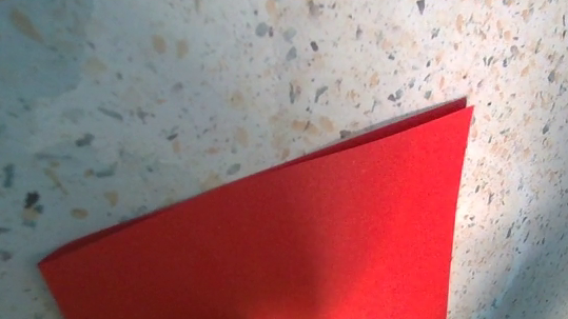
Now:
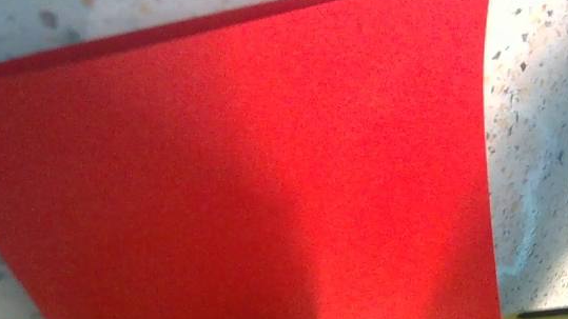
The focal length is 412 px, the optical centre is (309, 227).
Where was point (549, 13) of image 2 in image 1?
[471, 218]
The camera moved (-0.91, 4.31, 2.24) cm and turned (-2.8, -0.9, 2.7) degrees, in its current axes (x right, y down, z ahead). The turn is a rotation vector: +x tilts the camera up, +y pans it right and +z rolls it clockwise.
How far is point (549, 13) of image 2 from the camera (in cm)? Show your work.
In image 1: (471, 218)
Lens distortion: small
With the camera's turn undone = (471, 218) rotated by (2.8, 0.9, -2.7) degrees = (478, 190)
Disparity in y = 190 − 13 = 177 px
Pixels from centre = 190 − 227 = -37 px
Depth = (focal length × move down − pixels from centre × move ahead) / disparity = (412 × 4.31 − (-37) × 2.24) / 177 = (1775.72 − (-82.88)) / 177 = 1858.6 / 177 = 10.5 cm
